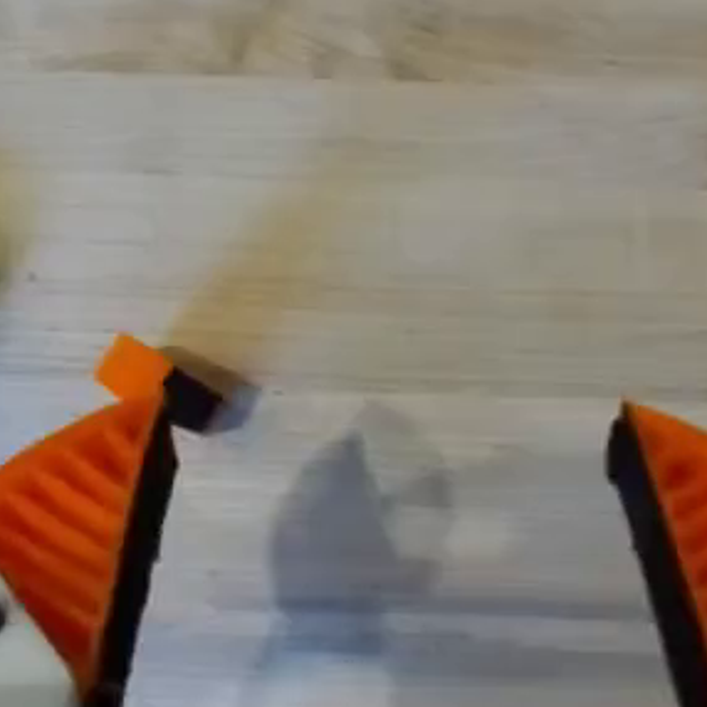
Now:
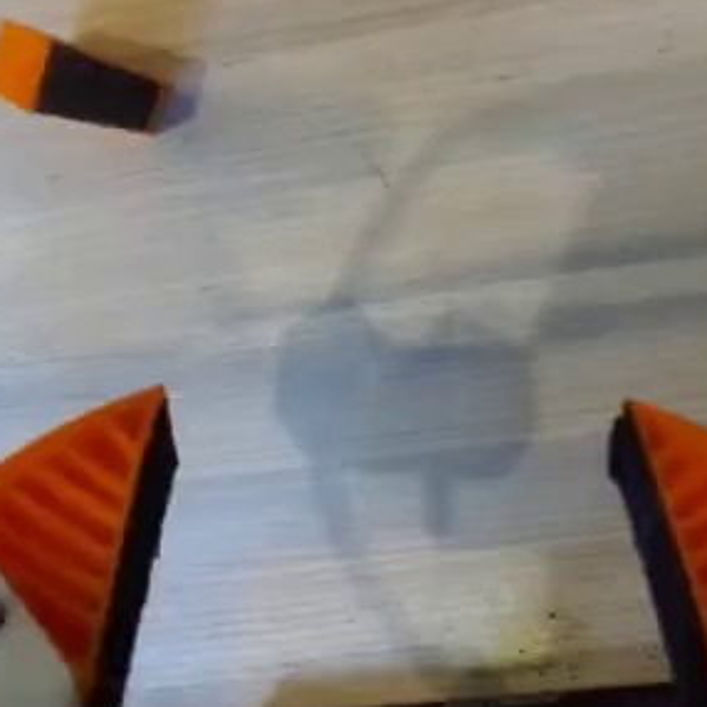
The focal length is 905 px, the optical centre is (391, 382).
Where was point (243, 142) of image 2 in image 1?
[278, 456]
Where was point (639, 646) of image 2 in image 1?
out of view
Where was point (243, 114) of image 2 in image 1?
[283, 434]
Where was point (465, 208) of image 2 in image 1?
[453, 547]
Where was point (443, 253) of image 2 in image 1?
[428, 581]
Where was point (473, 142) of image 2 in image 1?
[468, 493]
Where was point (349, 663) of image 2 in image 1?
out of view
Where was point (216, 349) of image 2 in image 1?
[210, 630]
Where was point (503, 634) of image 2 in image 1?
out of view
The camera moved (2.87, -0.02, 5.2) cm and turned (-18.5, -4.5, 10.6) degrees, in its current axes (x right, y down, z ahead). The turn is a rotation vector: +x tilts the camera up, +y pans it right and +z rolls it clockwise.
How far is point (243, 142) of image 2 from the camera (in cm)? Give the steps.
Same point in image 1: (278, 456)
Lens distortion: small
Corrected for the turn = (278, 456) rotated by (18.5, 4.5, -10.6) degrees = (336, 175)
Parallax in x = 336 - 243 = 93 px
Pixels from centre = 336 - 391 = -55 px
Depth = (focal length * move right - pixels from centre * move ahead) / parallax = (905 * 2.87 - (-55) * 5.2) / 93 = (2597.35 - (-286)) / 93 = 2883.35 / 93 = 31.0 cm
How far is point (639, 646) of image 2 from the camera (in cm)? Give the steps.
Same point in image 1: out of view, so can't triangulate
Depth by eye ≈ 33.5 cm
